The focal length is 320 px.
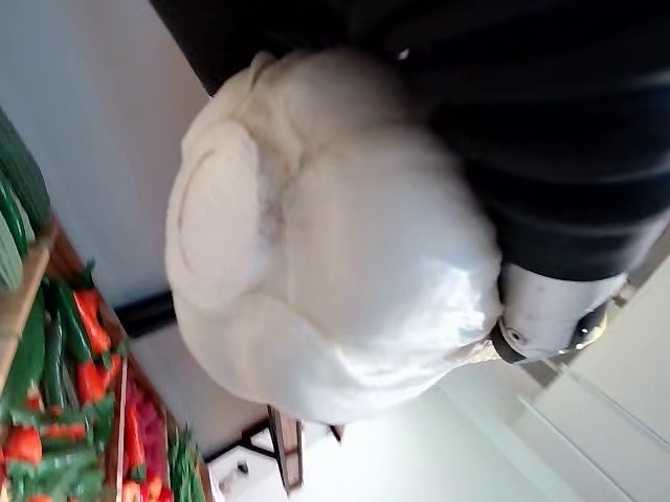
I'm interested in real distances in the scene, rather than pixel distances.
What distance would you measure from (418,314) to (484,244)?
0.086 feet

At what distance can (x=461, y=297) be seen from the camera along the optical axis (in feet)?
0.301

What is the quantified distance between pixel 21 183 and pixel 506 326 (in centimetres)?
61.5

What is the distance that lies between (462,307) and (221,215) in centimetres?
8.5

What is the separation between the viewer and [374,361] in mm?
94

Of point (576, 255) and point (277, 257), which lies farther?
point (277, 257)

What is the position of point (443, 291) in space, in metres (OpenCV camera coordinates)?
(0.027, 0.009, 0.087)

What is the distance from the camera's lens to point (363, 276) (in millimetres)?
102

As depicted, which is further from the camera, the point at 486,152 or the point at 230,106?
the point at 230,106

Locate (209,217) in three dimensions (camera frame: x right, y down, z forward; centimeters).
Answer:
(-4.8, -1.5, 11.2)

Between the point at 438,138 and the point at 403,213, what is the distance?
22 mm

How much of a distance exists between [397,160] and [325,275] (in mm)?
48

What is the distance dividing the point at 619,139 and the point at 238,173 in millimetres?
90

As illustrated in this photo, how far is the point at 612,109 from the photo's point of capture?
5.1cm

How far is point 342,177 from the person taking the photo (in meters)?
0.107

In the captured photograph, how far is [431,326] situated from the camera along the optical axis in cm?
9.3

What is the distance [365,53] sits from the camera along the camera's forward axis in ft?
0.291

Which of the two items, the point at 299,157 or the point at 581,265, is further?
the point at 299,157

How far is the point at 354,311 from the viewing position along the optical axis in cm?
9.9

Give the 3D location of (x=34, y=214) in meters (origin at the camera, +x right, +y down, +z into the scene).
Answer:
(-0.442, -0.063, 0.448)

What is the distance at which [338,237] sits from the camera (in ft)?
0.376
